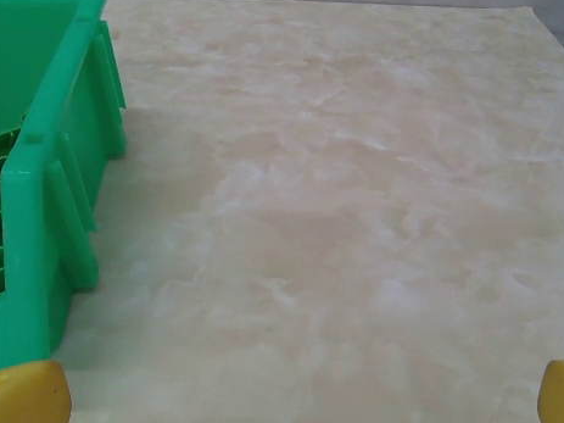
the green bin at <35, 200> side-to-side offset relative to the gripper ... left: 80 mm
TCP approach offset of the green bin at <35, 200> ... 59 mm
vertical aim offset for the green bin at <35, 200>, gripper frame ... up: 12 mm
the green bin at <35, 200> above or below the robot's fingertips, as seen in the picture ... above
